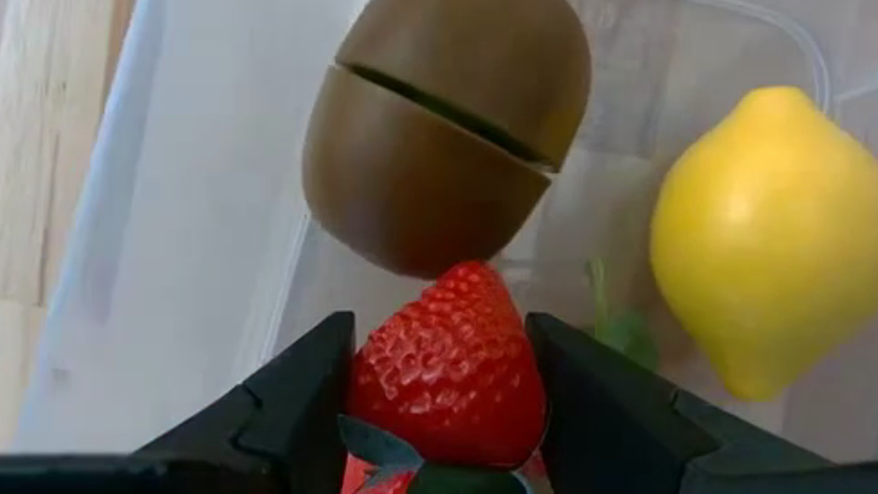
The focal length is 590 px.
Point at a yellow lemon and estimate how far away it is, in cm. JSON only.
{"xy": [772, 237], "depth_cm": 10.2}
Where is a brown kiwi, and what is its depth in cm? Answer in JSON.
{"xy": [448, 112], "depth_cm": 10.2}
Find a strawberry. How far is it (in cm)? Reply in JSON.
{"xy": [448, 368], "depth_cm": 8.6}
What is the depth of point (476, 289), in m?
0.10
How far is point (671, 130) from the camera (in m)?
0.15
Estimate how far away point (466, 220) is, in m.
0.11
